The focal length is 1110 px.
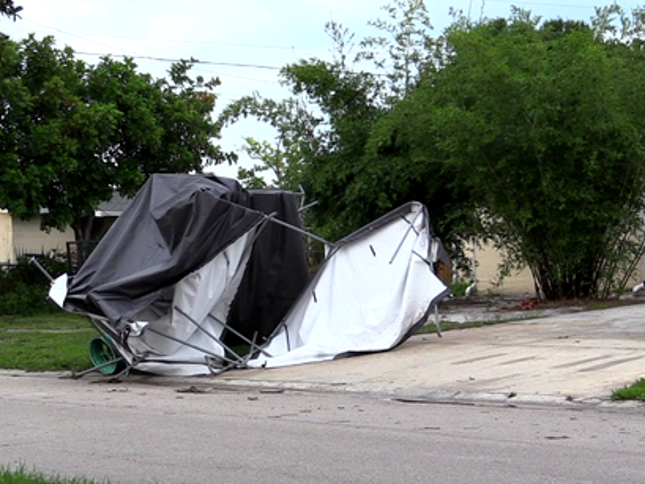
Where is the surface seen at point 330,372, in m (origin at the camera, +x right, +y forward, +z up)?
(0.10, 14.37, -1.69)

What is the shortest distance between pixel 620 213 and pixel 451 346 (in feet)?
19.8

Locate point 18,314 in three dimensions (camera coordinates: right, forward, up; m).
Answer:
(-7.13, 25.95, -1.70)

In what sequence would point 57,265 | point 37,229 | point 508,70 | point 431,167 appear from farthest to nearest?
point 37,229 > point 57,265 > point 431,167 > point 508,70

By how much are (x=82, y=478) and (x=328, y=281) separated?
866 centimetres

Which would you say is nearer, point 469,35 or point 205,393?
point 205,393

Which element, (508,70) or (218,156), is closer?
(508,70)

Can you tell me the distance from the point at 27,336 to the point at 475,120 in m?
9.02

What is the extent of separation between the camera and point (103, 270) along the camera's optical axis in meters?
14.6

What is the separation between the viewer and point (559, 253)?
20951mm

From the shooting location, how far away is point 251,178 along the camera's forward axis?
42.0m

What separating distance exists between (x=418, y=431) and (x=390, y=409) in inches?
62.6

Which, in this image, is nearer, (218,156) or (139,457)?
(139,457)

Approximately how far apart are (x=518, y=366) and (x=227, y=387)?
360 cm

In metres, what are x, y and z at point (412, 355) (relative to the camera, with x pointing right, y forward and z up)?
(1.23, 15.32, -1.56)

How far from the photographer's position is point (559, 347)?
15081mm

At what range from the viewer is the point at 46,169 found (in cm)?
2443

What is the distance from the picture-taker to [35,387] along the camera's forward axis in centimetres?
1450

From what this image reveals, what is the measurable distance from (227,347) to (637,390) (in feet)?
20.3

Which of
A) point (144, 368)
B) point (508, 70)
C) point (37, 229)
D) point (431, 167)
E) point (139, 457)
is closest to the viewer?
point (139, 457)

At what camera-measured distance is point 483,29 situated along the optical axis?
21.1 m

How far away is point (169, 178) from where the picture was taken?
15.7 metres

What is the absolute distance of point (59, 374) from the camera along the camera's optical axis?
1587 cm
